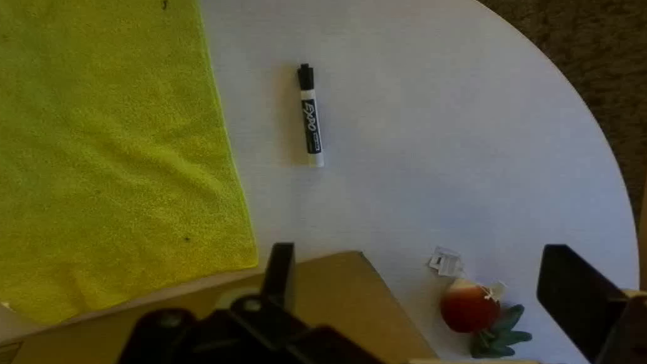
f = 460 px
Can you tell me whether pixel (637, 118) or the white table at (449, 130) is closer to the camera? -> The white table at (449, 130)
